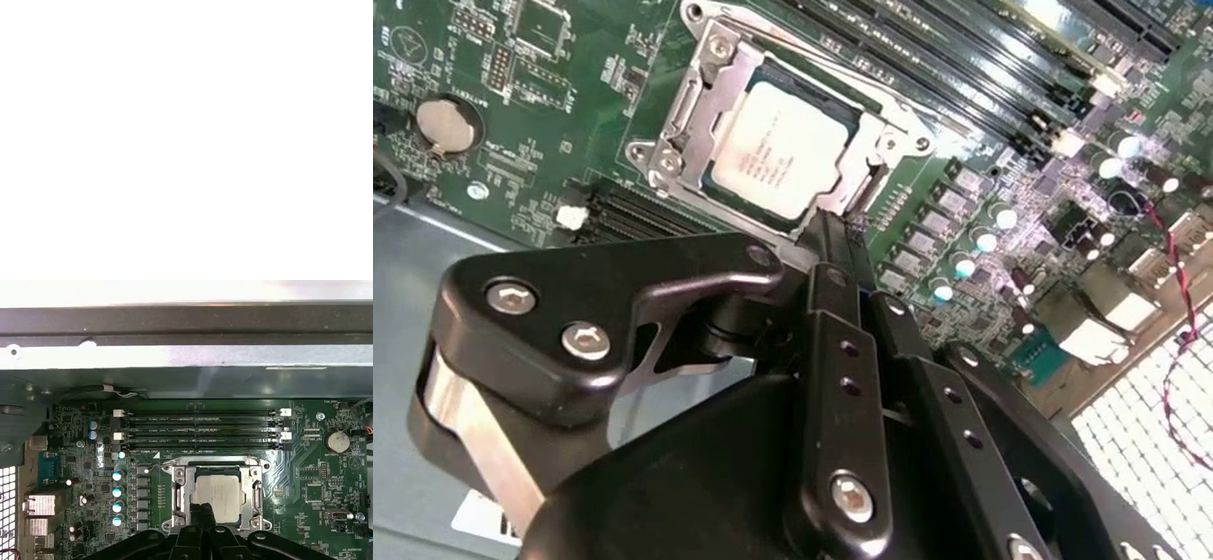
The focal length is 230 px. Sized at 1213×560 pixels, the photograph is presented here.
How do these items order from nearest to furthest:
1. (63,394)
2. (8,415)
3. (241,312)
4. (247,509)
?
(241,312), (8,415), (63,394), (247,509)

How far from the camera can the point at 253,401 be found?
0.701ft

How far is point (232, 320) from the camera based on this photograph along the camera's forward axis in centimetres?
6.9

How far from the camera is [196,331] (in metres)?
0.07

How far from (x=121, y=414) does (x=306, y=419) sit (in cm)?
17.1

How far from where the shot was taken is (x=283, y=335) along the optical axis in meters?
0.07

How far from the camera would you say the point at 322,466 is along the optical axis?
0.22m

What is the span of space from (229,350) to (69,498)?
208 millimetres

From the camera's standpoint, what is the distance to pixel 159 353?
0.231 ft

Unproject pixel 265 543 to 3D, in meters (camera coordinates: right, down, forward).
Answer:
(0.036, 0.054, 0.103)

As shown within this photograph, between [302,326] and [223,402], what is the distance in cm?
14.9

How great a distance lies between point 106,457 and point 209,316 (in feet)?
0.59

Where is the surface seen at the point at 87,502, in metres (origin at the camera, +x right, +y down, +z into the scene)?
(-0.090, 0.072, 0.208)

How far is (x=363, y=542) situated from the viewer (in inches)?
8.41

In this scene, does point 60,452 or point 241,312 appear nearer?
point 241,312

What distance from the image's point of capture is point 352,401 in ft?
0.69

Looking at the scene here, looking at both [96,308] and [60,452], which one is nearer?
[96,308]

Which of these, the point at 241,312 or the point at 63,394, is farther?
the point at 63,394

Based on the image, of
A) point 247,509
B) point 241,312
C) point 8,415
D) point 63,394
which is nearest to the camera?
point 241,312

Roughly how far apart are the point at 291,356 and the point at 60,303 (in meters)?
0.07

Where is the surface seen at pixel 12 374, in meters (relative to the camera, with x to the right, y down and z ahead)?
(-0.094, -0.026, 0.122)

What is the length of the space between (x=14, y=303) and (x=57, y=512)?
176 millimetres

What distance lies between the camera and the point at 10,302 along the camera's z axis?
0.226 ft
